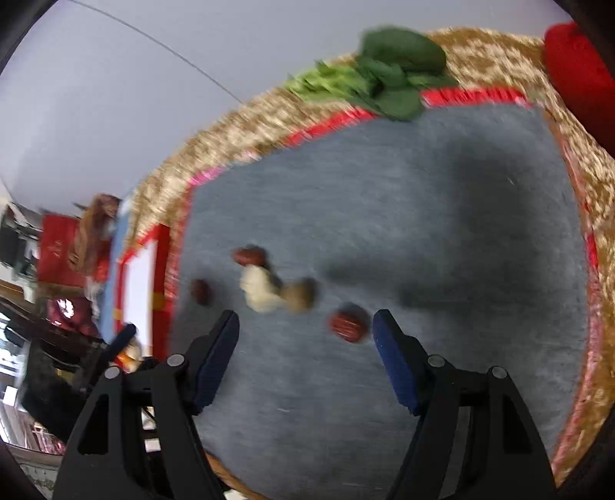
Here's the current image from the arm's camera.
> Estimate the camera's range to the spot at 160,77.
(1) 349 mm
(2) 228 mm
2
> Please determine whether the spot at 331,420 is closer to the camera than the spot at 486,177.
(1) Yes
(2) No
2
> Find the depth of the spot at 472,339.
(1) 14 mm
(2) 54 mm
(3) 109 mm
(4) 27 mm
3
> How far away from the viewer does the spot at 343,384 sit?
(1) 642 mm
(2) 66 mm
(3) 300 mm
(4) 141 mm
4
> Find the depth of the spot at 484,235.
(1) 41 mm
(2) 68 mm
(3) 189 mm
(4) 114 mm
4
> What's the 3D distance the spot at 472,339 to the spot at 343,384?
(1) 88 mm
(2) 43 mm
1
